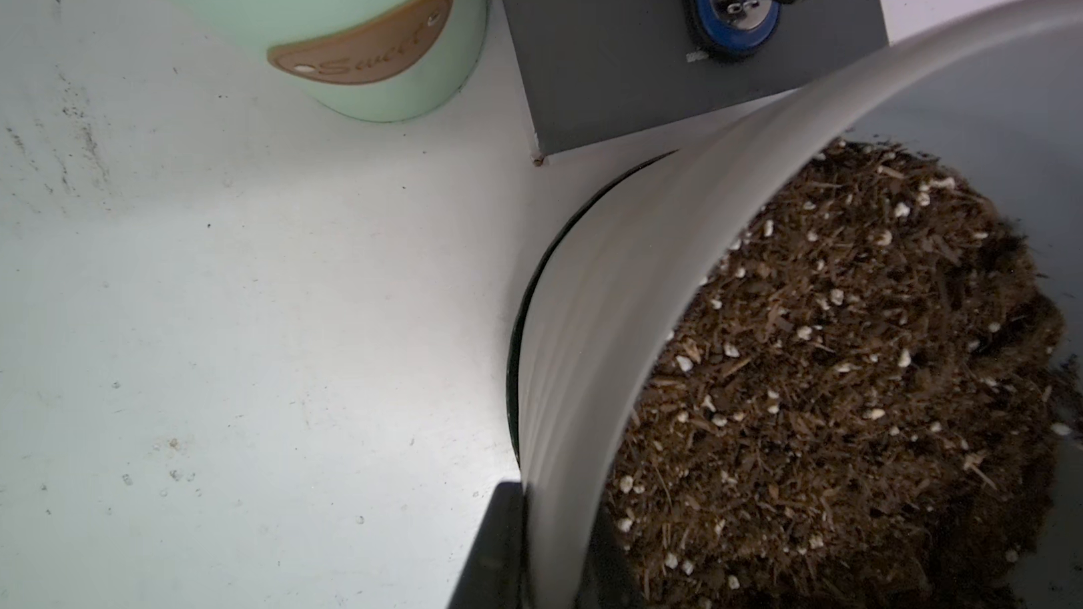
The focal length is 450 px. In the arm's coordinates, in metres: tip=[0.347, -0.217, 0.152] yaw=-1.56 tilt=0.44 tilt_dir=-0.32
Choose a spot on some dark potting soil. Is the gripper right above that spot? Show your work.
Dark potting soil: at (857, 411)
Going straight down, the gripper lands at: (549, 504)
Offset right in the image ≈ 0.111 m
Offset up in the image ≈ -0.004 m
Image right, in the arm's axes = (cos(yaw), sin(yaw)) = (cos(-1.56), sin(-1.56)) = (0.011, -1.000)
Image up, in the arm's axes = (-sin(yaw), cos(yaw)) = (1.000, 0.011)
Move = offset right · image right + offset up · image up = 0.111 · (0.011, -1.000) + (-0.004) · (1.000, 0.011) = (-0.003, -0.111) m
New position = tip + move = (0.347, -0.217) + (-0.003, -0.111) = (0.344, -0.328) m
Length of the move = √((-0.003)² + (-0.111)²) = 0.111 m
Lined up (within 0.02 m)? 0.111 ≥ 0.02, so no
